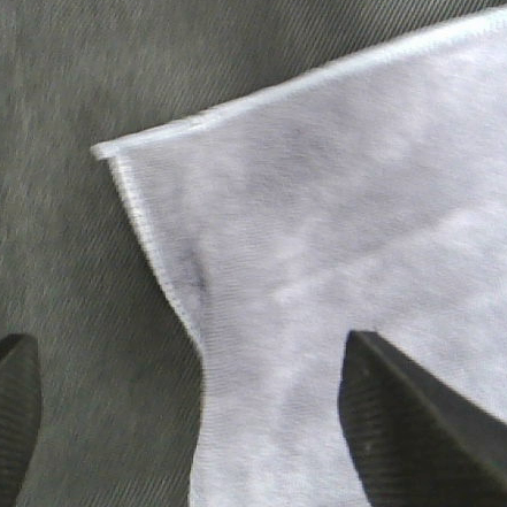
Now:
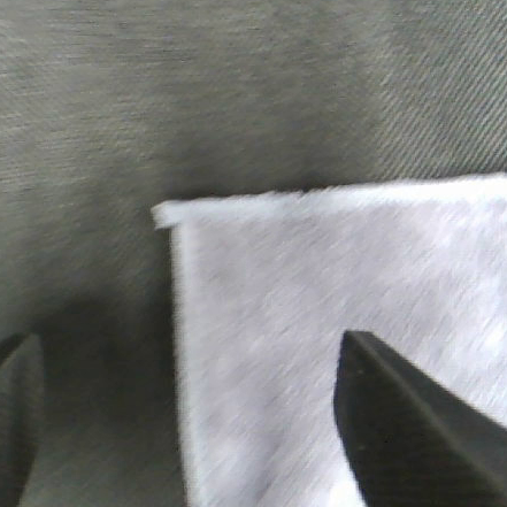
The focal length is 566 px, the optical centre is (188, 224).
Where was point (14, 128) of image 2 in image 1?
[26, 77]
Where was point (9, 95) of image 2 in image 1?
[20, 56]
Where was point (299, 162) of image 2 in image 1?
[227, 61]
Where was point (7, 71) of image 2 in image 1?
[16, 40]
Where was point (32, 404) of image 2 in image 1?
on the gripper
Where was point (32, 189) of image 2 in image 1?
[45, 115]
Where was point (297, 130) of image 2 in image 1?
[221, 38]
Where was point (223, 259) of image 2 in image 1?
[182, 139]
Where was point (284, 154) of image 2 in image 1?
[215, 57]
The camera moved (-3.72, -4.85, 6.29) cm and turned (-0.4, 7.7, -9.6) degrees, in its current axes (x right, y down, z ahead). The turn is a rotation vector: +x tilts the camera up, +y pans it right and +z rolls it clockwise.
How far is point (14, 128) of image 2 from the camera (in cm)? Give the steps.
Same point in image 1: (26, 77)
Lens distortion: small
With the camera's turn undone = (26, 77) rotated by (0.4, -7.7, 9.6) degrees = (-31, 33)
Shift in y = 33 - 128 = -95 px
Pixels from centre = 33 - 224 = -191 px
Depth = (focal length * move down - pixels from centre * move ahead) / shift = (566 * (-4.85) - (-191) * 6.29) / (-95) = (-2745.1 - (-1201.39)) / (-95) = -1543.71 / (-95) = 16.2 cm
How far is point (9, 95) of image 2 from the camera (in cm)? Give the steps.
Same point in image 1: (20, 56)
Lens distortion: small
With the camera's turn undone = (20, 56) rotated by (0.4, -7.7, 9.6) degrees = (-34, 10)
Shift in y = 10 - 95 = -85 px
Pixels from centre = 10 - 224 = -214 px
Depth = (focal length * move down - pixels from centre * move ahead) / shift = (566 * (-4.85) - (-214) * 6.29) / (-85) = (-2745.1 - (-1346.06)) / (-85) = -1399.04 / (-85) = 16.5 cm
